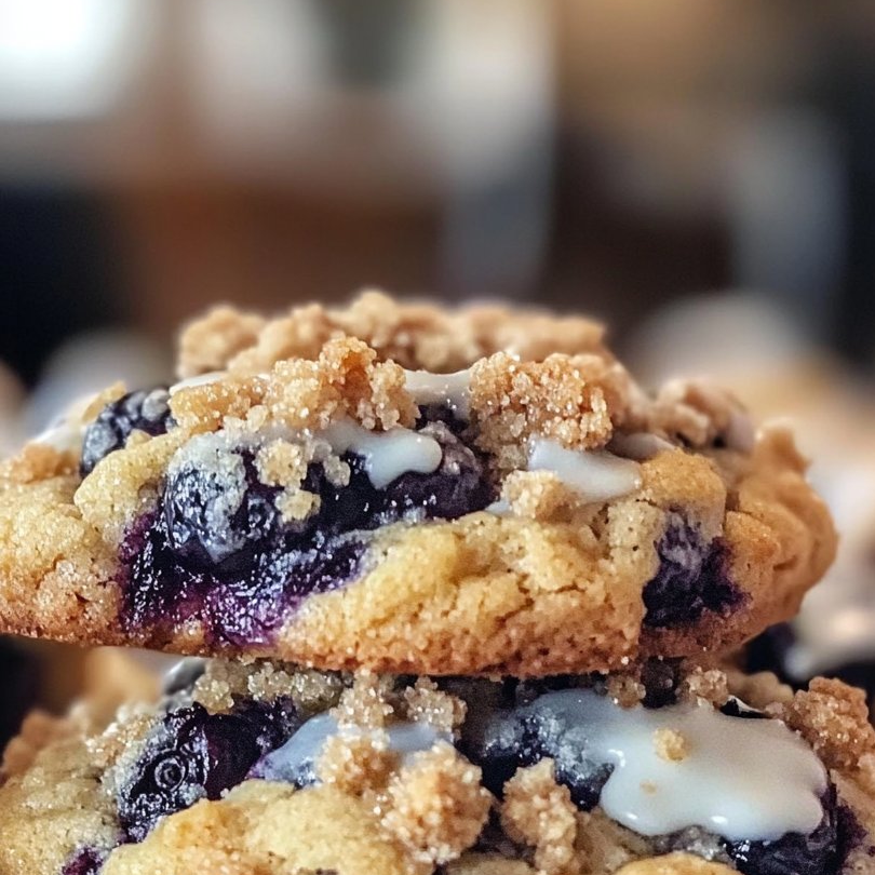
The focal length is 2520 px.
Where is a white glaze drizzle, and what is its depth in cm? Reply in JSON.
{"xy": [705, 775], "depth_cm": 20.4}
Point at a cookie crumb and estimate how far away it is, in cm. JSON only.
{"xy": [543, 404], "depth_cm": 20.5}
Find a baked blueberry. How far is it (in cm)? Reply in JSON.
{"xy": [196, 758], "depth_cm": 20.9}
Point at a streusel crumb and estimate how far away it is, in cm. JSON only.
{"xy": [436, 806], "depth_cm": 19.6}
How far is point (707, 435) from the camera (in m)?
0.228
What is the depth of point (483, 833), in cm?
20.3
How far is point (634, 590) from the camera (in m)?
0.198
